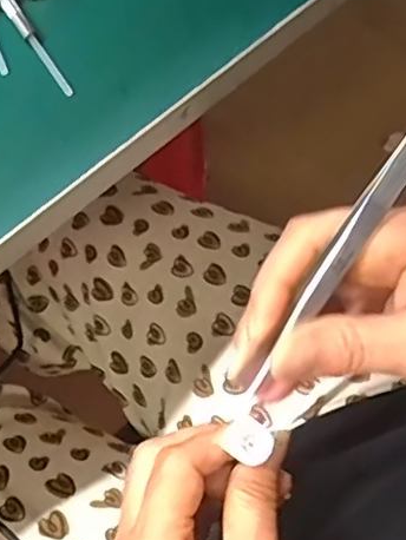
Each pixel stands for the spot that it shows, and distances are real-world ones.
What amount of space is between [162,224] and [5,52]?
0.246m

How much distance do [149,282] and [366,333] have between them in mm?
283

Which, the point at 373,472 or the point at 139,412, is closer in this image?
the point at 373,472

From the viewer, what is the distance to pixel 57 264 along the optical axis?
55.8 centimetres

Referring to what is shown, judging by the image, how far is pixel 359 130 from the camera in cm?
106.7

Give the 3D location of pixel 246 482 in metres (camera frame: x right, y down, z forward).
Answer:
(0.017, 0.086, 0.274)

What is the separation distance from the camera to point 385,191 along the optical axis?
0.242 m

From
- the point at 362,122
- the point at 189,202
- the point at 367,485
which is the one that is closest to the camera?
the point at 367,485

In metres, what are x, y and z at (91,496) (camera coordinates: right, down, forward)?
(-0.074, 0.152, 0.449)

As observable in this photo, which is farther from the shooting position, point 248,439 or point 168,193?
point 168,193

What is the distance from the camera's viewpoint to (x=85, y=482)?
456 mm

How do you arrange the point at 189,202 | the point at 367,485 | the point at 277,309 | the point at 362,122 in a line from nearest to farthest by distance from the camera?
the point at 277,309
the point at 367,485
the point at 189,202
the point at 362,122

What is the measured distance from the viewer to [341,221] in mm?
246

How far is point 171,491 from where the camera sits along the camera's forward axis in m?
0.255

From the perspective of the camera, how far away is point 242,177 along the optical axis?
110.1 cm

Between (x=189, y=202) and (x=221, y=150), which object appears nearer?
(x=189, y=202)

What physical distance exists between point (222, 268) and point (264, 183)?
0.624m

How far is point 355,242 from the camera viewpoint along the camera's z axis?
9.56 inches

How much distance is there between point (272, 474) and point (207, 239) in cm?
26.1

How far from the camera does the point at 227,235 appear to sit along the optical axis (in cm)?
52.0

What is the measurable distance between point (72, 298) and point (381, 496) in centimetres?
30.5

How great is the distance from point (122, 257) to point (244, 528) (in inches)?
11.65

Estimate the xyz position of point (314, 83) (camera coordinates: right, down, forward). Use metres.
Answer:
(0.165, -0.278, 1.048)
